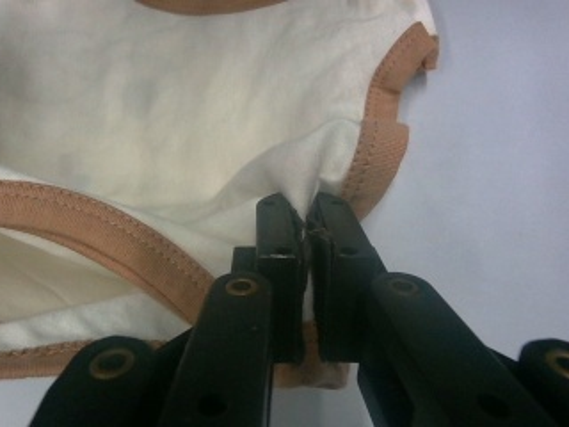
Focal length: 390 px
the surface at x=386, y=392 camera depth (centimeters) = 6.6
the surface at x=153, y=112 distance from viewpoint (centimeters) = 18.7
relative depth the surface at x=50, y=100 wrt the surface at x=472, y=281 (centimeters) = 6.4
closer to viewer the surface at x=86, y=91 vs the surface at x=466, y=185 = surface at x=466, y=185
